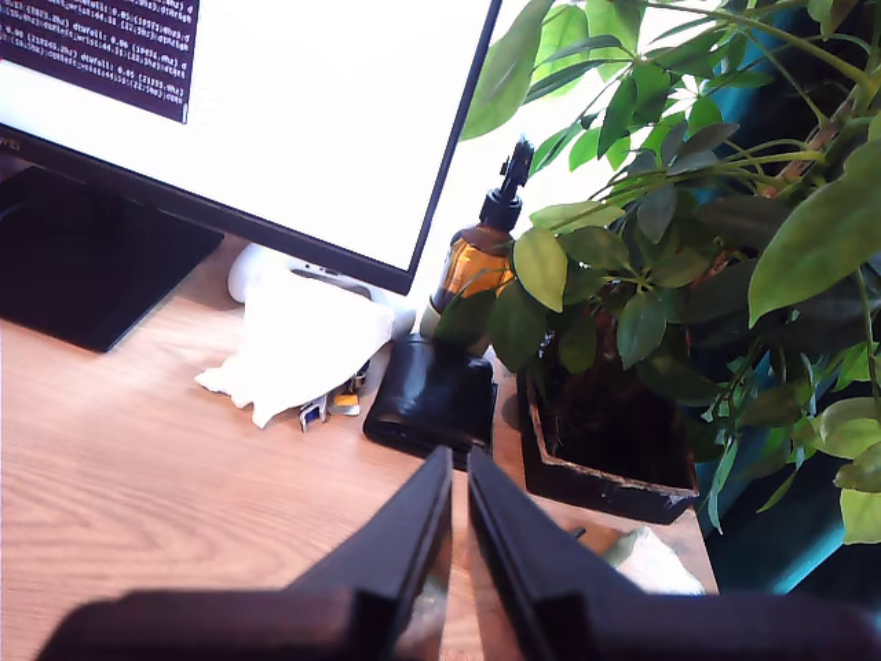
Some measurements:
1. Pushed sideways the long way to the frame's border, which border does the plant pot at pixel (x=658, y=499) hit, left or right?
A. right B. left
B
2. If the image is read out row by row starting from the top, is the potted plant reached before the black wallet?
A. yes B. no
A
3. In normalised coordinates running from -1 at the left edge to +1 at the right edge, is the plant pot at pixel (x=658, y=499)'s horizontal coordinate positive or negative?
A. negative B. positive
B
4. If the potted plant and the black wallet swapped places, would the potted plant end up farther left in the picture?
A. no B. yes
B
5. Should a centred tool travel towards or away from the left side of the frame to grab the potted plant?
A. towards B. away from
B
